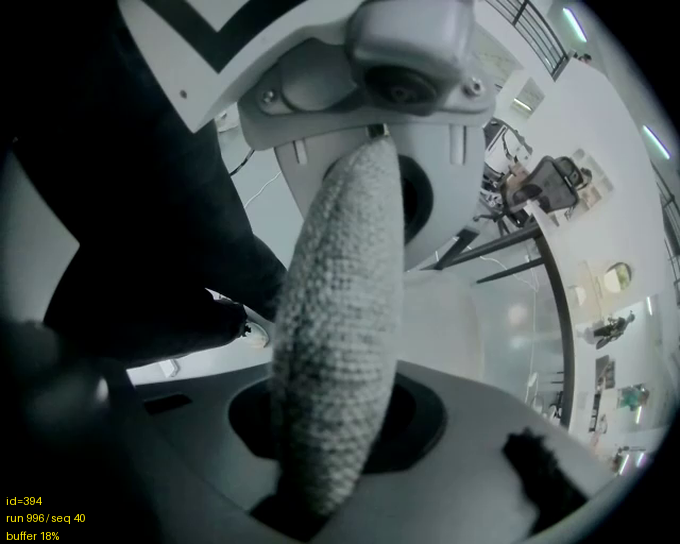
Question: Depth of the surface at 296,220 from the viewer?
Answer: 101.3cm.

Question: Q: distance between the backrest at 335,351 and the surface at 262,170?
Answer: 153.8cm.

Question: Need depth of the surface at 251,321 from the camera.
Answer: 72.7cm.

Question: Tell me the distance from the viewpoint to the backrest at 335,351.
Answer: 5.2cm.

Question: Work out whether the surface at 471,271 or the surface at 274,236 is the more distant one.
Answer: The surface at 471,271.

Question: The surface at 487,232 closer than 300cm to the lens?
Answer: Yes.

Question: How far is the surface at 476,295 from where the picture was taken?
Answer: 103.4cm.

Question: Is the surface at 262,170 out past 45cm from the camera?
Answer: Yes.

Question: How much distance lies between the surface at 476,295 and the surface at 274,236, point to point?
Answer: 154.2cm.

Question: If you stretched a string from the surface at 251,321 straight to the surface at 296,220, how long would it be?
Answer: 68.1cm.

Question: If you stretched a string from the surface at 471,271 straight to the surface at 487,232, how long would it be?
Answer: 73.9cm.

